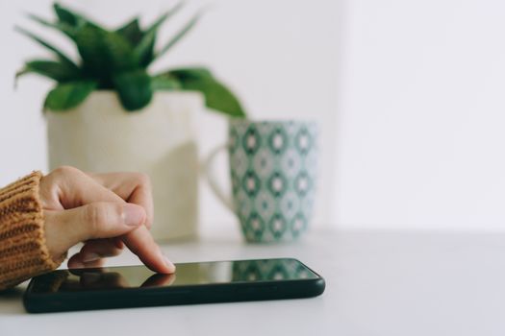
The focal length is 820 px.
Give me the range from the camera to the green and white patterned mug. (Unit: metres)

0.687

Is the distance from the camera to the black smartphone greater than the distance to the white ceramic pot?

no

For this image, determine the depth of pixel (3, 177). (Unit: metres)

0.771

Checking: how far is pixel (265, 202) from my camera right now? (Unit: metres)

0.690

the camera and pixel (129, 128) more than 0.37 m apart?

yes

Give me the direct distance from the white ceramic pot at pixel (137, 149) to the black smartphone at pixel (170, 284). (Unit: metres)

0.233

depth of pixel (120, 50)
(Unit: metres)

0.664

